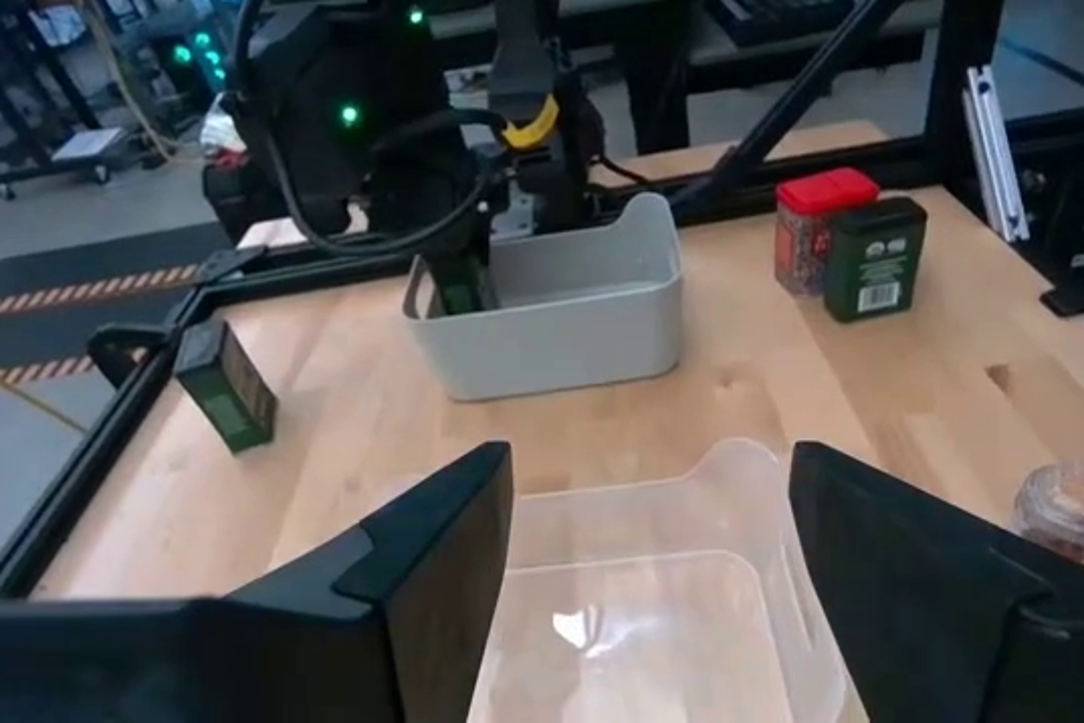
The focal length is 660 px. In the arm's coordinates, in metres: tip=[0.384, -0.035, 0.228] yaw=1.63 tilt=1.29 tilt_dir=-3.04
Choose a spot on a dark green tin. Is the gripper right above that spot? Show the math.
Dark green tin: at (451, 279)
Going straight down, the gripper lands: below the image
Error right in the image ≈ -0.137 m
Error up in the image ≈ 0.346 m
Image right, in the arm's axes = (cos(yaw), sin(yaw)) = (cos(1.63), sin(1.63)) = (-0.059, 0.998)
Image up, in the arm's axes = (-sin(yaw), cos(yaw)) = (-0.998, -0.059)
Move = error right · image right + error up · image up = -0.137 · (-0.059, 0.998) + 0.346 · (-0.998, -0.059) = (-0.337, -0.157) m
Target = tip + move = (0.384, -0.035) + (-0.337, -0.157) = (0.047, -0.192) m
Distance to move = √((-0.337)² + (-0.157)²) = 0.372 m
Lined up (within 0.02 m)? 0.372 ≥ 0.02, so no
